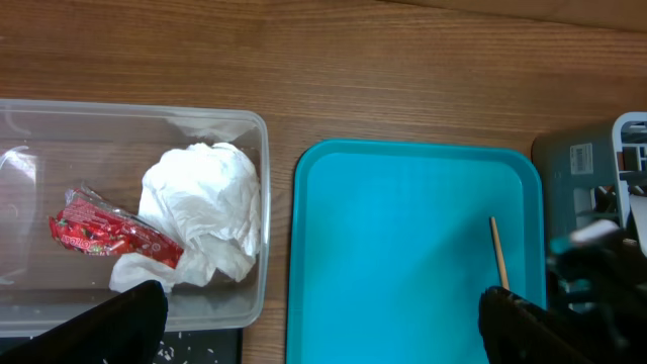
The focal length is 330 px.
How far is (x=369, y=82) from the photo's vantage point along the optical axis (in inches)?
16.34

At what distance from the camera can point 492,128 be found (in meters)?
0.431

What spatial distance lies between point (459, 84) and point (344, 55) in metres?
0.158

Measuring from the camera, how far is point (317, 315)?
0.366 metres

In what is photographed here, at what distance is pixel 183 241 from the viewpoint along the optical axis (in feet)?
1.116

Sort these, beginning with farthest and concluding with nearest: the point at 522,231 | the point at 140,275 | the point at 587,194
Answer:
the point at 522,231, the point at 587,194, the point at 140,275

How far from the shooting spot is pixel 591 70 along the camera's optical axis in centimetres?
46.2

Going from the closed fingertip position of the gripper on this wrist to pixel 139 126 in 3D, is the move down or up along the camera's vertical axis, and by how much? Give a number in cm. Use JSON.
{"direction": "up", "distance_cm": 9.0}

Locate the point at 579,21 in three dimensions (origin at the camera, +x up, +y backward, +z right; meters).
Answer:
(0.232, -0.464, 0.365)

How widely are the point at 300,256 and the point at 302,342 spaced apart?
0.307 ft

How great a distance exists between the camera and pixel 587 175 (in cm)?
35.6

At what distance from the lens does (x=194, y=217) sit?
34.0 centimetres

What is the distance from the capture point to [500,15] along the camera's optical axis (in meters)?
0.454

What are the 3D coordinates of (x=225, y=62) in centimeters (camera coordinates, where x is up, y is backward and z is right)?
(14.6, -39.3, -11.8)

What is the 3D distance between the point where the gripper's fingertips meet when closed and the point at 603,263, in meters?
0.248

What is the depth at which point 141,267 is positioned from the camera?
12.92 inches

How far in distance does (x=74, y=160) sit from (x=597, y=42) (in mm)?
702

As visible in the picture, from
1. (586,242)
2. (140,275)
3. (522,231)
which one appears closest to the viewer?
(586,242)

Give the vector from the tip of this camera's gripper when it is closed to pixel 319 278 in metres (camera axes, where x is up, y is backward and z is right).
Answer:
(-0.074, -0.277, -0.004)

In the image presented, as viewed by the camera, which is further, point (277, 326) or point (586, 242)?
point (277, 326)

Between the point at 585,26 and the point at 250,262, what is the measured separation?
0.567 meters

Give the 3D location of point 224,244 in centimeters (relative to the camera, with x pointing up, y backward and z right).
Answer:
(-6.5, -35.1, -10.7)

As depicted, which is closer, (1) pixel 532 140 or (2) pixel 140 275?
(2) pixel 140 275

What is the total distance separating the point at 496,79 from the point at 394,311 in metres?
0.333

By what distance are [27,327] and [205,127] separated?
219 mm

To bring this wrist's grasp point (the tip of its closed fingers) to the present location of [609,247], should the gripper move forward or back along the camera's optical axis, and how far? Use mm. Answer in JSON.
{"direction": "forward", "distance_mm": 143}

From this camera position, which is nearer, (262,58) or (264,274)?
(264,274)
